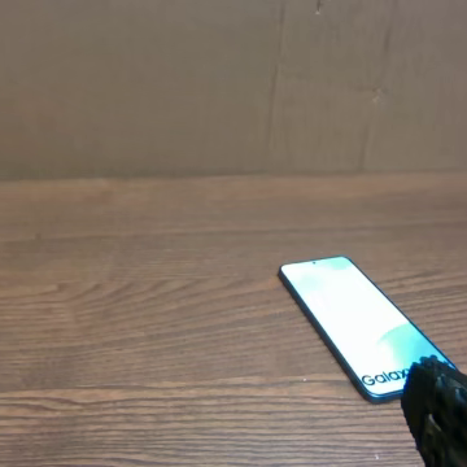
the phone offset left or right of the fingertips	Right: 14.6 centimeters
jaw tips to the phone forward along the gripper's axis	18.1 centimeters
